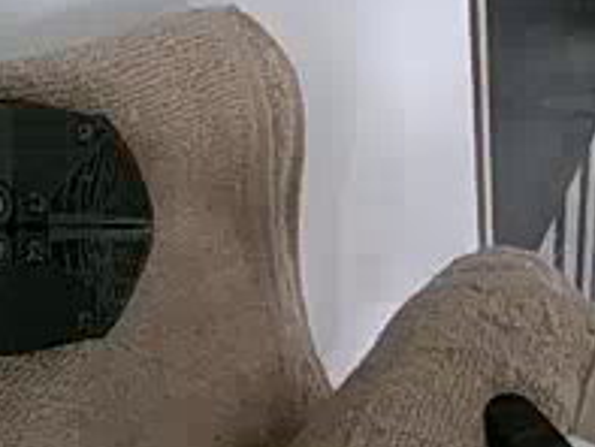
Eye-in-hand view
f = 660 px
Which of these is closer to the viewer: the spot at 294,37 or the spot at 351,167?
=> the spot at 294,37
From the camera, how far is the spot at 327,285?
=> approximately 343 mm
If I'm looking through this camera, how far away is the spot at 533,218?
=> approximately 4248 mm
